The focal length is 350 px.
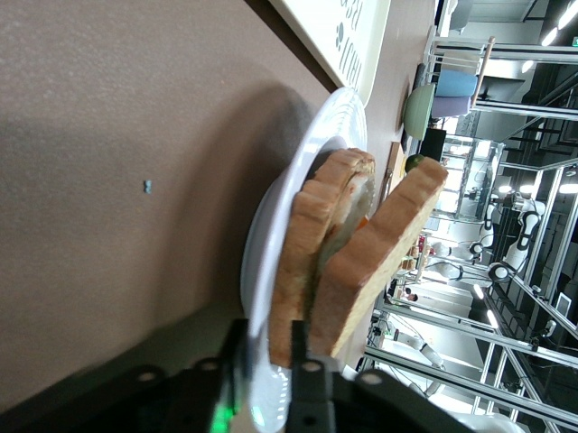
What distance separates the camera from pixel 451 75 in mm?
1038

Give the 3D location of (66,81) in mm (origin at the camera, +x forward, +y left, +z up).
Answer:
(86, 56, 34)

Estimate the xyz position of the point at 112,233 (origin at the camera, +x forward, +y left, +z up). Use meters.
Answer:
(0.109, 0.056, -0.004)

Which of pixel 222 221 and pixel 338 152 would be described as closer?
pixel 222 221

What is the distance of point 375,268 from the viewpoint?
0.164 meters

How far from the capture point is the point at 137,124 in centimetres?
10.9

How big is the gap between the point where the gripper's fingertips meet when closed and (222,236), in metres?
0.060

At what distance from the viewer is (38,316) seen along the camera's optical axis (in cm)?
9.2

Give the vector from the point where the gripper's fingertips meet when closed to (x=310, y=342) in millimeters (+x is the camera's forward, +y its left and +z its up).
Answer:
(35, -21, -7)

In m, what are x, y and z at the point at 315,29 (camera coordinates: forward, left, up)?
(0.219, -0.015, 0.121)

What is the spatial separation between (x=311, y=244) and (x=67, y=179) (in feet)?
0.339

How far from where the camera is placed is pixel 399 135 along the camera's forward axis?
2.831 feet

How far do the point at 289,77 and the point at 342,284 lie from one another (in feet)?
0.409

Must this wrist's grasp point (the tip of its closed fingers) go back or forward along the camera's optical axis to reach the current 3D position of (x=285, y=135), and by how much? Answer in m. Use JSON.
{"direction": "forward", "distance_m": 0.055}

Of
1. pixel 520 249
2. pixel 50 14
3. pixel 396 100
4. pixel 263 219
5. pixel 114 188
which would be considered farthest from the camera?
pixel 520 249

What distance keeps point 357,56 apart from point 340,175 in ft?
0.607

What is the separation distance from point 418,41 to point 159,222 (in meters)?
0.872

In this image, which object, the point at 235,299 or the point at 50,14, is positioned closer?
the point at 50,14

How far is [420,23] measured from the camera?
30.26 inches

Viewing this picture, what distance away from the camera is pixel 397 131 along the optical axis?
0.821 meters

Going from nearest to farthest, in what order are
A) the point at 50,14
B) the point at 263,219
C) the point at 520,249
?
the point at 50,14, the point at 263,219, the point at 520,249

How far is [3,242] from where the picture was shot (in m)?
0.080

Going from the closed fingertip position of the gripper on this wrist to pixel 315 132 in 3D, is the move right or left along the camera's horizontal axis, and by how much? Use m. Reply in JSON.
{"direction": "right", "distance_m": 0.021}

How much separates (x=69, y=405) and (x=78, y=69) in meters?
0.090

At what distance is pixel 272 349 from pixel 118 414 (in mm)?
113

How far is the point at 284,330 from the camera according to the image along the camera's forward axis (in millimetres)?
192

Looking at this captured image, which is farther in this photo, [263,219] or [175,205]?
[263,219]
